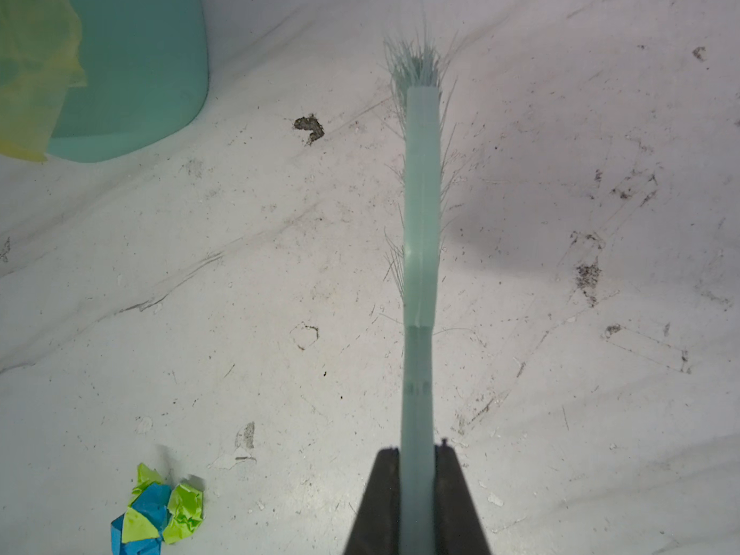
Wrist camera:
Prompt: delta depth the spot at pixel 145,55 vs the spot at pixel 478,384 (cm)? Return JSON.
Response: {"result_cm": 4.6}

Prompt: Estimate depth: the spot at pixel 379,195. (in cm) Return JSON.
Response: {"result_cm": 29.2}

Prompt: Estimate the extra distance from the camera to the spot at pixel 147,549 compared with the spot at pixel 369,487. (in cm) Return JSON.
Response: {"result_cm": 22.5}

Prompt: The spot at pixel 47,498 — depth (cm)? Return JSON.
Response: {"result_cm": 36.7}

